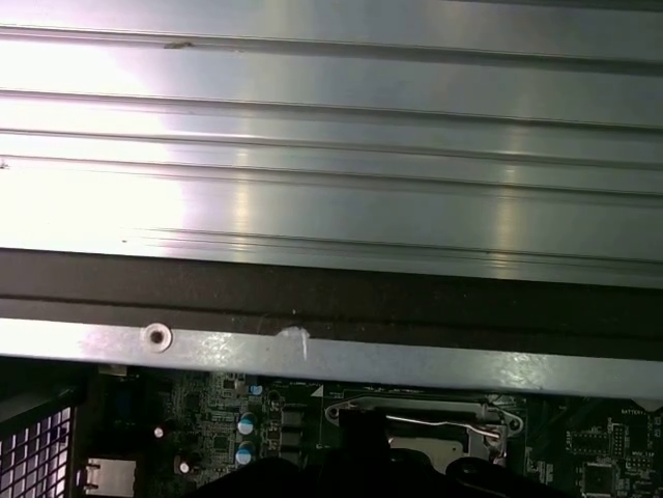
Depth to the spot at pixel (350, 23), please.

24.1 centimetres

From the camera's viewpoint, is the spot at pixel (409, 400) closer in than the spot at pixel (393, 364)?

No

Find the depth of the spot at pixel (318, 177).

24.1 centimetres

The spot at pixel (29, 261) is how far from the camera?

7.0 centimetres

Tell me if the spot at pixel (459, 97) is beyond 13 centimetres from the camera.

Yes

What's the 3D distance the spot at pixel (350, 23) to the spot at pixel (523, 23)?

9.9 centimetres

How far is the spot at pixel (523, 23) from where the picture was taken?

23.3 centimetres

